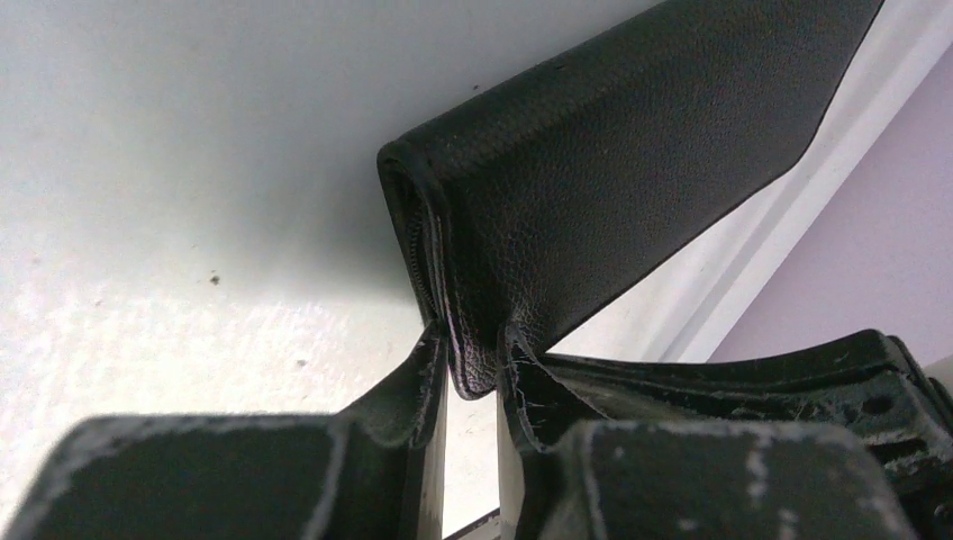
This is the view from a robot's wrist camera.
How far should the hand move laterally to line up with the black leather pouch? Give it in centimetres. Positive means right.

2.3

